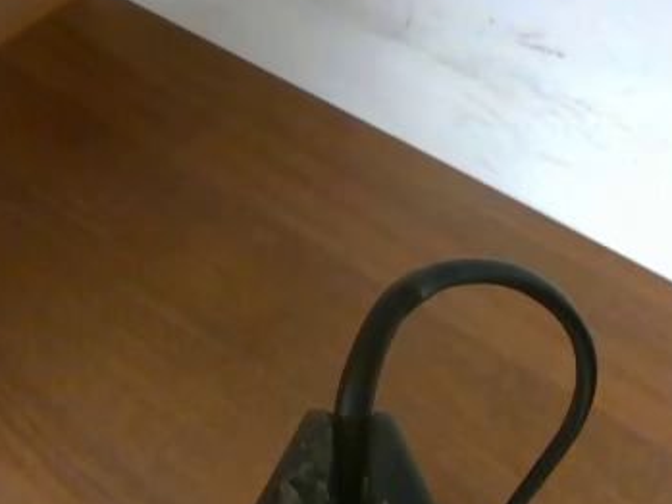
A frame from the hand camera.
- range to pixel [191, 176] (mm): 600
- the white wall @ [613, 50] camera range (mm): 427
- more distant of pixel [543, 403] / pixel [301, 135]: pixel [301, 135]
